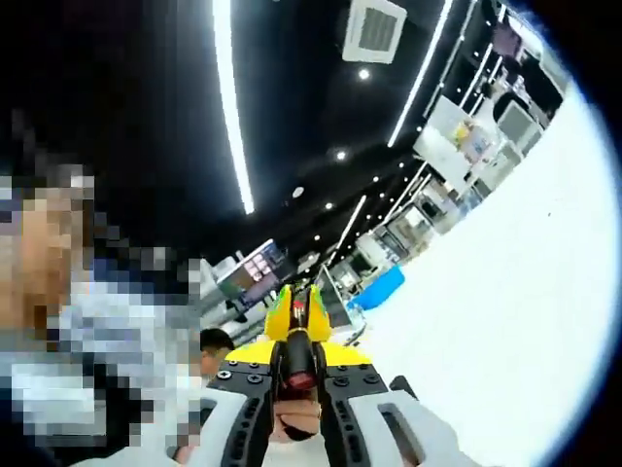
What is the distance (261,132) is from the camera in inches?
97.01

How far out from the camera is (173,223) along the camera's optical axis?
2.733 meters

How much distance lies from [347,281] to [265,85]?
493.8 cm

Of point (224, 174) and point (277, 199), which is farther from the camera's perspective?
point (277, 199)

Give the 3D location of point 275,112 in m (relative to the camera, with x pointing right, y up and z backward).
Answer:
(-0.352, 1.750, -2.289)

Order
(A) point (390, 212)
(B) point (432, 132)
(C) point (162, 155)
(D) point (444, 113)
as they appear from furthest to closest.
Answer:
(A) point (390, 212) → (B) point (432, 132) → (D) point (444, 113) → (C) point (162, 155)

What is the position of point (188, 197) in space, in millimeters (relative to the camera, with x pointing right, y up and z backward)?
(-1635, 685, -2560)

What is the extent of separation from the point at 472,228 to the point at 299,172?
326.4 cm

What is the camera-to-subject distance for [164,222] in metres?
2.614

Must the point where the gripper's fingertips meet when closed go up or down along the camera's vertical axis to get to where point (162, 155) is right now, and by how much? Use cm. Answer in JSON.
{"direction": "up", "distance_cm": 111.6}

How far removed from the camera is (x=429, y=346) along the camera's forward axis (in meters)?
0.233

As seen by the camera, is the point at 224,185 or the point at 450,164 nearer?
the point at 224,185

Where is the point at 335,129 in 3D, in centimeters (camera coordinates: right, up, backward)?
(57.4, 196.7, -308.5)

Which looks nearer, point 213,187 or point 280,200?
point 213,187

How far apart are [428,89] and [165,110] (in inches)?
198.12

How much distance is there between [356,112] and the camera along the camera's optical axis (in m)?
2.930

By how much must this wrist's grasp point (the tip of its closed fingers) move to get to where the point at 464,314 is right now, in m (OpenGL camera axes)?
(0.229, -0.048, -0.093)

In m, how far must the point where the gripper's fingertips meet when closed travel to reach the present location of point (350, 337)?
0.584

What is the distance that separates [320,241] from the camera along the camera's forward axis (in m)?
5.871

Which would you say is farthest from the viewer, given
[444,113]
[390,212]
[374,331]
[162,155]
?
[390,212]

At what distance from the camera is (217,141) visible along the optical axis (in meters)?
2.171

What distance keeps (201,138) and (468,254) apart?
2.642 m

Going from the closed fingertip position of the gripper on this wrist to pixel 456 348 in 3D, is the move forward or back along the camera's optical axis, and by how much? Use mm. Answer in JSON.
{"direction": "forward", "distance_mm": 45}

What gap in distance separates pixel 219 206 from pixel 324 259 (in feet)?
11.731

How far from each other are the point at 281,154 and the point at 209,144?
1184 millimetres

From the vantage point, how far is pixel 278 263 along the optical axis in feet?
5.954

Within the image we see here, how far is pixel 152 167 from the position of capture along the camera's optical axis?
6.144ft
